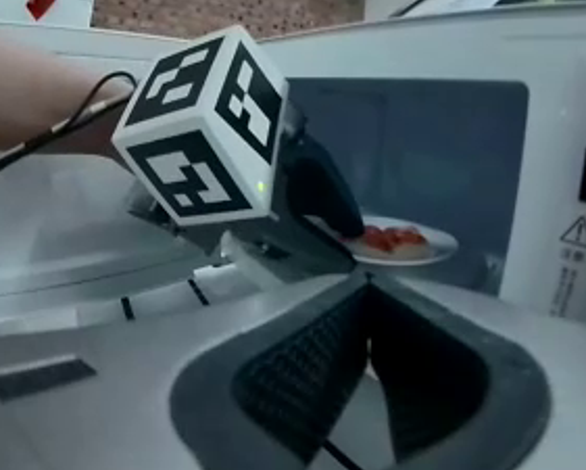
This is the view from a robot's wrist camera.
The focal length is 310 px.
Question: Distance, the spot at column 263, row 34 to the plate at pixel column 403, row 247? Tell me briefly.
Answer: Straight line: 260.3 cm.

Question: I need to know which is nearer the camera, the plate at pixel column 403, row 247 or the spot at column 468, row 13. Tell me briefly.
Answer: It looks like the spot at column 468, row 13 is nearer.

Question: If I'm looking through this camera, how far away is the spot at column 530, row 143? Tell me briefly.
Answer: 9.9 cm, roughly.

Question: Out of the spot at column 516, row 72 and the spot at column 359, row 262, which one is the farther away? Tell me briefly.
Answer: The farther one is the spot at column 359, row 262.

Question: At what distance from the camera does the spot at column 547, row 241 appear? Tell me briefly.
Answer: 10.7 cm from the camera.

